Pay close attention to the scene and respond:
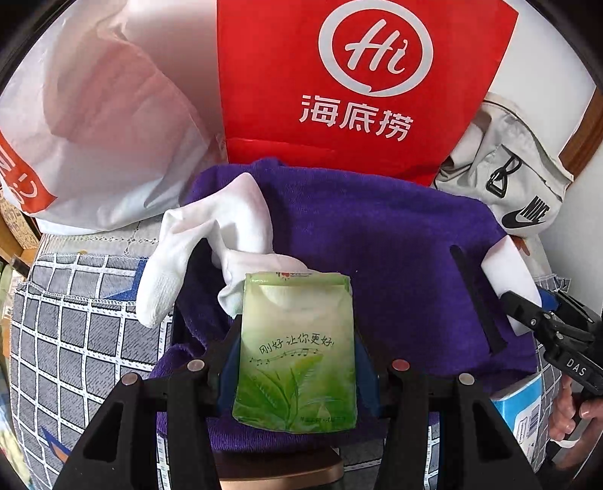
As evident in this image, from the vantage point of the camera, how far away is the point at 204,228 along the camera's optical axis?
124 mm

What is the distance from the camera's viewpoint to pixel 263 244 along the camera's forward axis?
0.144 metres

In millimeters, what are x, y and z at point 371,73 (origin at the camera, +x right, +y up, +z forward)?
(51, 129, 133)

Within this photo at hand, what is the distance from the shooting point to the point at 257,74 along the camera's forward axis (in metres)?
0.137

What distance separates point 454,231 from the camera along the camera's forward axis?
9.22 inches

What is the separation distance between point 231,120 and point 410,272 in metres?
0.212

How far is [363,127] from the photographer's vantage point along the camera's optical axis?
176 mm

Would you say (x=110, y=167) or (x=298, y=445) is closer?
(x=298, y=445)

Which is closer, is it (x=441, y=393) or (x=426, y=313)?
(x=441, y=393)

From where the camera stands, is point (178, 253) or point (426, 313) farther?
point (426, 313)

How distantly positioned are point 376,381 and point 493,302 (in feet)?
0.769

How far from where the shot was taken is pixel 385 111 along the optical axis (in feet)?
0.529

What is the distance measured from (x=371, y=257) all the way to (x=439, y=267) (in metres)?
0.083

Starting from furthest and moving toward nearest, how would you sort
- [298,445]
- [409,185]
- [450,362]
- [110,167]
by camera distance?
[409,185], [450,362], [110,167], [298,445]

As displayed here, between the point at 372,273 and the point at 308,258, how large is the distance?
0.188 feet

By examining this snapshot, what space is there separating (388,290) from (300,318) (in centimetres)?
12.1

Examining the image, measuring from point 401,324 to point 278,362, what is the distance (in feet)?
0.422

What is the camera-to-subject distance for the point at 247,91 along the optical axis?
150 millimetres

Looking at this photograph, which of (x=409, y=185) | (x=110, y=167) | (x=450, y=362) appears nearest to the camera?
(x=110, y=167)

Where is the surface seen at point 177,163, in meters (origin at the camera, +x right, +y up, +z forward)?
(-0.106, 0.072, 0.172)

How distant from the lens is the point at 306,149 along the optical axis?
0.200 m

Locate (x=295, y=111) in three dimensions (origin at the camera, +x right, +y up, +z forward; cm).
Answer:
(-0.5, 10.9, 16.7)

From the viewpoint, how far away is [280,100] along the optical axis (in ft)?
0.521
